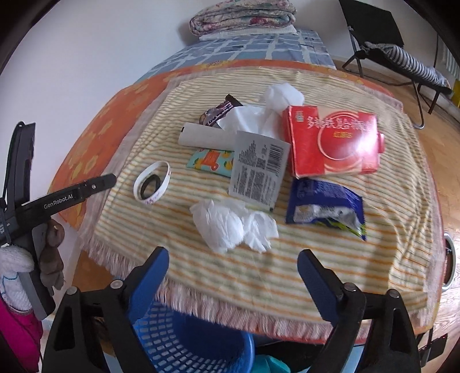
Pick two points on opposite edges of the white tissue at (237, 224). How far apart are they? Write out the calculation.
True size ~ 8.2 cm
Edge pixels: (196, 226), (276, 224)
Apparent size = sqrt((276 - 196)**2 + (226 - 224)**2) = 80 px
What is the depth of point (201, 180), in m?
0.234
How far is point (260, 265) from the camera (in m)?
0.173
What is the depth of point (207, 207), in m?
0.182
